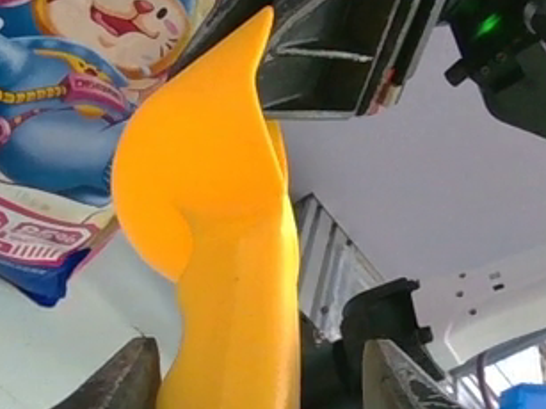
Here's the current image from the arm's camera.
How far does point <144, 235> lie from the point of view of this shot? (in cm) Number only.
17.5

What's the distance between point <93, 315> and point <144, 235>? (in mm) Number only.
385

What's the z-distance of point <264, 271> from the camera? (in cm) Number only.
14.5

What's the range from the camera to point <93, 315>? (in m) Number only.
0.540

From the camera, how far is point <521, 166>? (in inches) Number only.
33.9

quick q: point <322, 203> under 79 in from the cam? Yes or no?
Yes

